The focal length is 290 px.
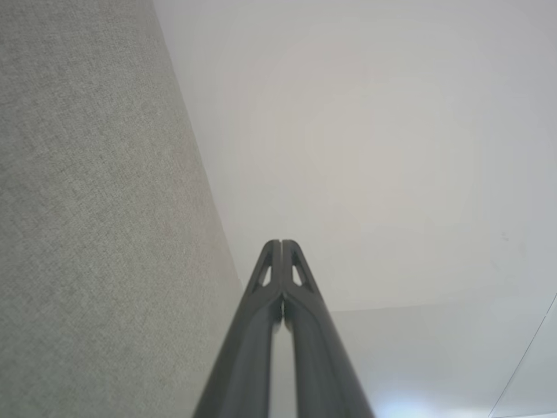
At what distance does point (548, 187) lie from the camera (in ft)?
1.73

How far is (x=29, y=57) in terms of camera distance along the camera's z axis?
0.508ft

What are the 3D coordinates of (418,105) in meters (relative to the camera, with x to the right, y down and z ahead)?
(0.252, -0.186, 0.497)

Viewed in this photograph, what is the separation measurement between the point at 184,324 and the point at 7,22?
26.7 cm

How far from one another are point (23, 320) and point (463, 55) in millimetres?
602

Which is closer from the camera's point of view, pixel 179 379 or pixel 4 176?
pixel 4 176

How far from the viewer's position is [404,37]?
0.44 m

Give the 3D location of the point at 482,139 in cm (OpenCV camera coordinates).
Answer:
(37.6, -12.8, 50.3)

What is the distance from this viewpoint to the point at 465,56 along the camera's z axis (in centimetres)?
43.6

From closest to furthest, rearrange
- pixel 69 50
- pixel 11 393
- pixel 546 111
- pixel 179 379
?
pixel 11 393, pixel 69 50, pixel 179 379, pixel 546 111

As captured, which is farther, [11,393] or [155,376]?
[155,376]

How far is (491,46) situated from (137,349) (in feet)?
1.99

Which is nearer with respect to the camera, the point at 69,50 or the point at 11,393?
the point at 11,393

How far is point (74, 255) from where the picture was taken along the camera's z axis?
17.3 centimetres

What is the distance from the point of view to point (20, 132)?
0.15 metres

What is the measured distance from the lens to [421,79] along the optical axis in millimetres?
472

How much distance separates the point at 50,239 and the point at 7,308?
3.9cm

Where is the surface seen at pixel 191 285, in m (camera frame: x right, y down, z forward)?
(-0.095, 0.083, 0.315)

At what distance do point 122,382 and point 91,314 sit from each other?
61 millimetres

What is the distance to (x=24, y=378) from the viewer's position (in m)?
0.14

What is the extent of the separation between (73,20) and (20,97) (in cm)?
8.1

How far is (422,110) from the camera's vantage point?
500mm

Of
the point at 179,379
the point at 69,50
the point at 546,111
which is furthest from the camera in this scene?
the point at 546,111
